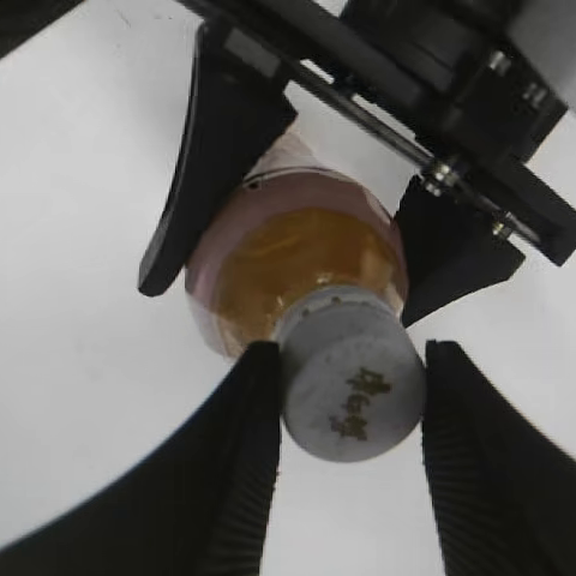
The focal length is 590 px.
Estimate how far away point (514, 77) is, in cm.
13.2
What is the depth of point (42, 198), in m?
0.292
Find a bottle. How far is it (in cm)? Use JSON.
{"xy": [298, 264], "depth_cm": 14.3}
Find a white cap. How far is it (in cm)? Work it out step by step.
Pixel: (353, 369)
Edge pixels: (346, 287), (359, 459)
Size in the image = √((359 − 346)² + (459 − 287)²) = 172 px
Actual size ≈ 3.6 cm
Distance = focal length × actual size / size in the image = 590 × 3.6 / 172 = 12.3 cm
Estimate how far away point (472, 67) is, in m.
0.129
